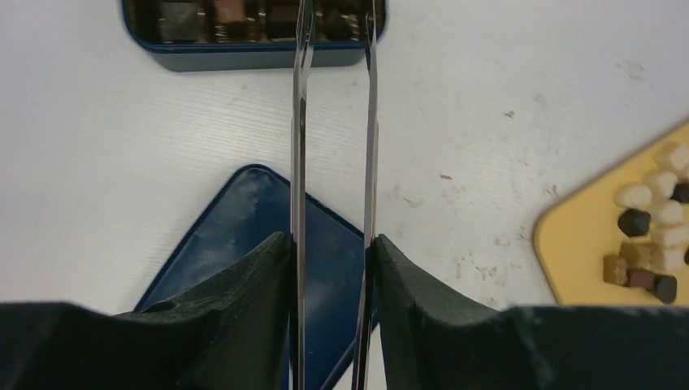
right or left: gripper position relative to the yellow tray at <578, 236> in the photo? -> left
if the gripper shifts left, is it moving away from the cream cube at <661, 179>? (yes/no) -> yes
